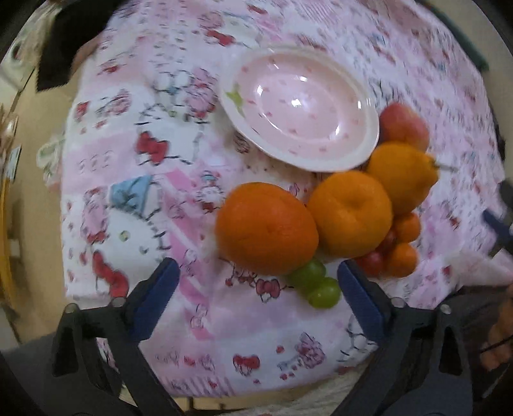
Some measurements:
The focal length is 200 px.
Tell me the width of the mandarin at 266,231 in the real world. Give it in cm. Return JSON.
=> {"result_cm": 7.5}
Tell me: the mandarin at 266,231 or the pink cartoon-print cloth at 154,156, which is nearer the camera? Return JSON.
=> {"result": "mandarin"}
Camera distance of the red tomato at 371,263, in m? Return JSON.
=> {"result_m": 0.177}
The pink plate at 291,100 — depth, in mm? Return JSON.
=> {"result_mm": 220}
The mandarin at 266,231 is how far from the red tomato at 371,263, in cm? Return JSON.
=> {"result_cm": 13.3}
